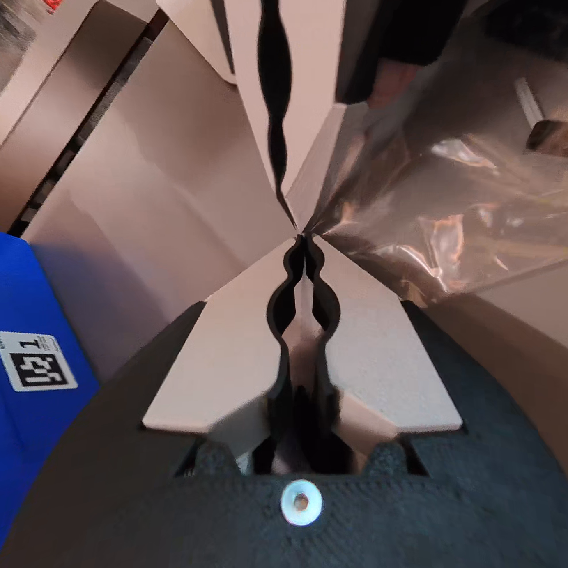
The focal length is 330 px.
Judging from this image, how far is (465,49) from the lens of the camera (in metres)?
0.137

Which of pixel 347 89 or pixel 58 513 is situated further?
pixel 347 89

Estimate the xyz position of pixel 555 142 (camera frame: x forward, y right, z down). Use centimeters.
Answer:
(11.6, 10.2, -5.3)

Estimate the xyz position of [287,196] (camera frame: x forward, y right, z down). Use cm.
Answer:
(13.2, 0.2, -3.5)

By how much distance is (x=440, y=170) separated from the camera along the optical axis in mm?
134

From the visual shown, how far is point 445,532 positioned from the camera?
46 millimetres

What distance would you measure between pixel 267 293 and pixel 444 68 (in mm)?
131

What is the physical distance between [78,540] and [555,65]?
0.193m

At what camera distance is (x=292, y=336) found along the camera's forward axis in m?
0.152

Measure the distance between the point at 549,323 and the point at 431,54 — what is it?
97mm

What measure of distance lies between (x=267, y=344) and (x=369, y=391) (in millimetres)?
26

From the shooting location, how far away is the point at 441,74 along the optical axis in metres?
0.140

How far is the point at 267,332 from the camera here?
86 mm

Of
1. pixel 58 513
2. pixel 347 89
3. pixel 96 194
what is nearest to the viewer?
pixel 58 513

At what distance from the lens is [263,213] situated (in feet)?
0.563

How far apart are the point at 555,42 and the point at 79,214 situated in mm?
284

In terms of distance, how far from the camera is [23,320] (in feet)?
0.646

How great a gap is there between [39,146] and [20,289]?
15.0 cm

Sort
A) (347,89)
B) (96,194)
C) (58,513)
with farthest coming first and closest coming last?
1. (96,194)
2. (347,89)
3. (58,513)

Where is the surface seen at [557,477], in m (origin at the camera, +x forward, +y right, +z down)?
(0.054, 0.046, 0.033)

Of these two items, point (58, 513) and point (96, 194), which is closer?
point (58, 513)

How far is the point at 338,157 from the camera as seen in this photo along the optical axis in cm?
11.5
